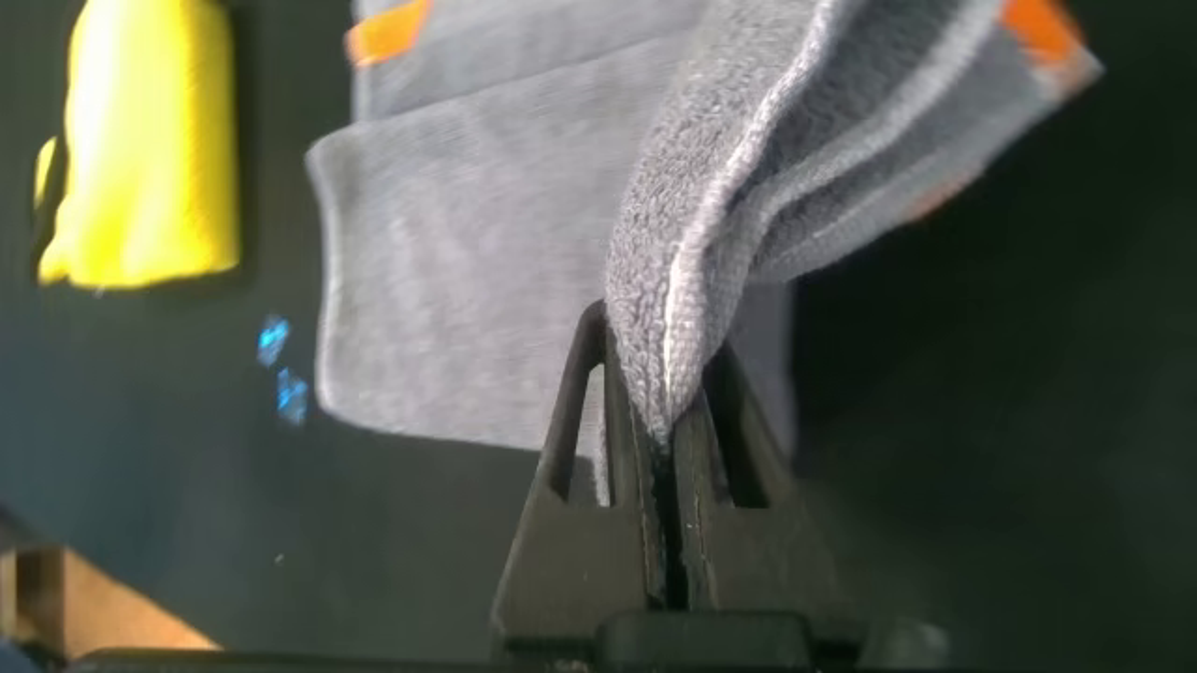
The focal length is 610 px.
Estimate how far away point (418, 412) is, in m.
0.273
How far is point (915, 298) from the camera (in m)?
0.190
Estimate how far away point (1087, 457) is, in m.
0.172
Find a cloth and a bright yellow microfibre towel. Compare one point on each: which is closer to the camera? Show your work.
Cloth: pixel (846, 103), depth ≈ 11.8 cm
Bright yellow microfibre towel: pixel (146, 212), depth ≈ 32.7 cm
Compare the depths: 11.8 < 32.7
Answer: cloth
